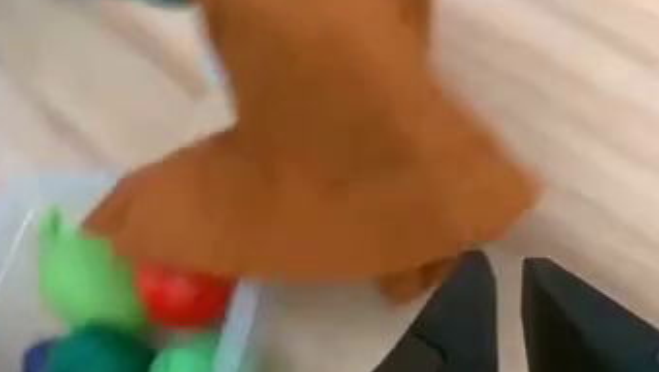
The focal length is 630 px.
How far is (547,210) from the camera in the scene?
13.39 inches

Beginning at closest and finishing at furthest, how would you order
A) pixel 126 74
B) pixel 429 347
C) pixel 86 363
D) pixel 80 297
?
pixel 429 347 < pixel 86 363 < pixel 80 297 < pixel 126 74

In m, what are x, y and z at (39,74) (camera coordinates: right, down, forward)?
(-0.218, -0.086, 0.525)

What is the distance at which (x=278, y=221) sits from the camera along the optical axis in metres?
0.30

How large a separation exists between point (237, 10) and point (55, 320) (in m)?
0.29

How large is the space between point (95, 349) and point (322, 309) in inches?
4.58

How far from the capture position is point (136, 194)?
34.4cm

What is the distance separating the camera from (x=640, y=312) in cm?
30.2

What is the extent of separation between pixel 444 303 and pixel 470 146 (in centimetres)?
12.2

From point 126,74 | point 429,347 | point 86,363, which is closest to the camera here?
point 429,347

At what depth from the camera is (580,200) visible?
0.34 m

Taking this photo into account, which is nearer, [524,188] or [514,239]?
[524,188]

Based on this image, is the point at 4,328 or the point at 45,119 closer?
the point at 4,328

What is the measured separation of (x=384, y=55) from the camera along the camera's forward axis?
0.20m

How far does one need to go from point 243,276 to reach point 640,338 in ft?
0.77

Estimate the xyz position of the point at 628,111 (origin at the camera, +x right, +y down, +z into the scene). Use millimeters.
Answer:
(176, -44, 345)

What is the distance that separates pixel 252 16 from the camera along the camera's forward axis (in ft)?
0.69

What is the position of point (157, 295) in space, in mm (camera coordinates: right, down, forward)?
(-89, 59, 357)

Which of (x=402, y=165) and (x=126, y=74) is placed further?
(x=126, y=74)

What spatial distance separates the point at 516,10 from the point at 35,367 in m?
0.35

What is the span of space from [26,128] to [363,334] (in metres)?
0.31

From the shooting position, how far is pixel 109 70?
502 mm

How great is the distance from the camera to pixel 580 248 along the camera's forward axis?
32.6 centimetres
